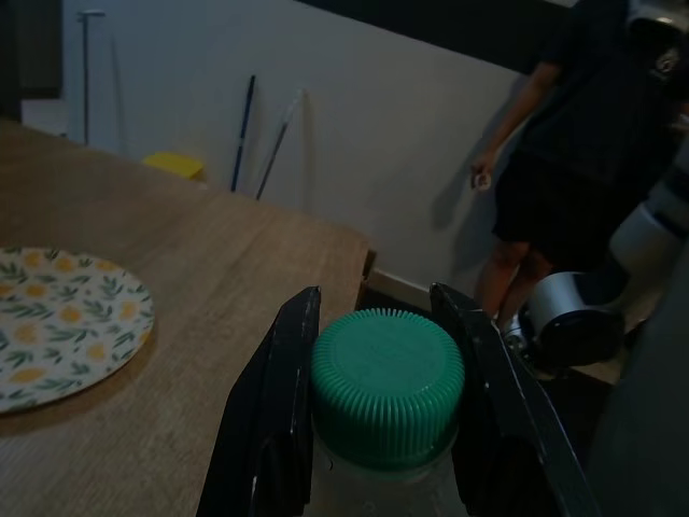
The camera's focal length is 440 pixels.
Find the depth of the cap located at [388, 381]. I need it in centimeters.
Answer:
Around 7 centimetres
